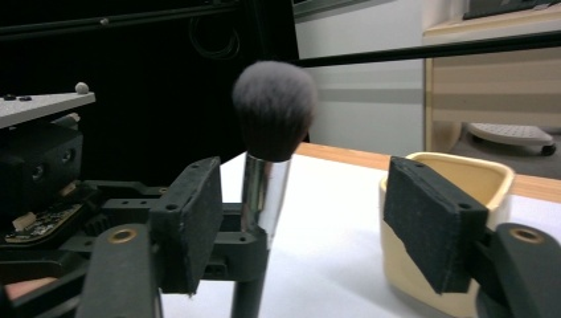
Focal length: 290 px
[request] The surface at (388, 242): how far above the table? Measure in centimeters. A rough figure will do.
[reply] 6cm
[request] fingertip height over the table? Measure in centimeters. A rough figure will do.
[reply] 18cm
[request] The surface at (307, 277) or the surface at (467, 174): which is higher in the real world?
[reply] the surface at (467, 174)
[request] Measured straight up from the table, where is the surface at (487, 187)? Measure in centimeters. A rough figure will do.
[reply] 9cm
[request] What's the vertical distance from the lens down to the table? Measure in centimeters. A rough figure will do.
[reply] 23cm
